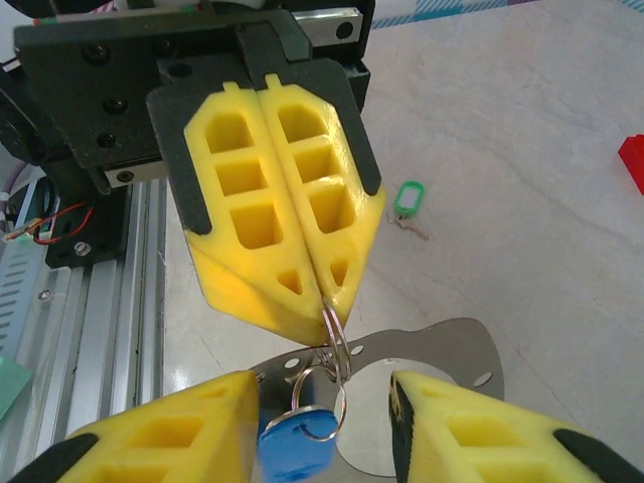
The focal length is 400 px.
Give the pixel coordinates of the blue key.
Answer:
(296, 448)

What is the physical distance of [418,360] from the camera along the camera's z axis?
0.273 meters

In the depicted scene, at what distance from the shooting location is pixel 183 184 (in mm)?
88

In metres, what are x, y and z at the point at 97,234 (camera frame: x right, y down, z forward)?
(-0.205, -0.007, 0.366)

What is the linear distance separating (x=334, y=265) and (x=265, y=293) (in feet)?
0.058

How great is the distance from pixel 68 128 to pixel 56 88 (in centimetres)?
1.2

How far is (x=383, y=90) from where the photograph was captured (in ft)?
1.659

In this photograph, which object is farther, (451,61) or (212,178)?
(451,61)

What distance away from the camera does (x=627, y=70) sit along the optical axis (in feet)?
1.619

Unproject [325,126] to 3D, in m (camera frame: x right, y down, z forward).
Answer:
(0.002, -0.030, 0.102)

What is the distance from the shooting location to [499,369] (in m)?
0.274

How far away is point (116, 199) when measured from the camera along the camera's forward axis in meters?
0.392

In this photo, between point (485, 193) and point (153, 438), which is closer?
point (153, 438)

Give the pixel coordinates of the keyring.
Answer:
(334, 335)

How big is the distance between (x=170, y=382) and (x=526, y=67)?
0.556 m

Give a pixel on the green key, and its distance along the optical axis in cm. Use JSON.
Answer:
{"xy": [407, 196], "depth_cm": 38.0}

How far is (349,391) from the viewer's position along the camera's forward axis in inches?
10.74

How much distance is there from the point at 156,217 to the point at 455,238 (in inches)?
11.24

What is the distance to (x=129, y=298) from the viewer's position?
33.3 centimetres

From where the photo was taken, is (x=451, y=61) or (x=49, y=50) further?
(x=451, y=61)
